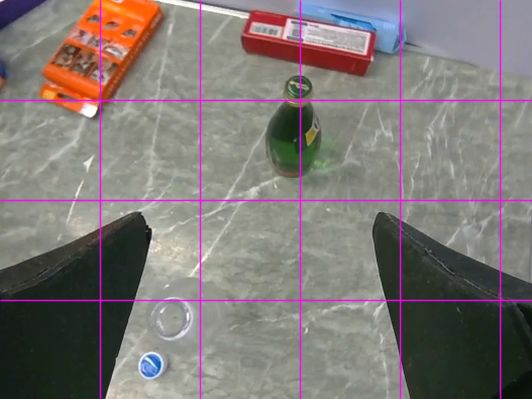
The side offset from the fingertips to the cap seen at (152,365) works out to 5.2 inches to the left.
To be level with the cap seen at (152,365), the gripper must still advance 1.5 inches.
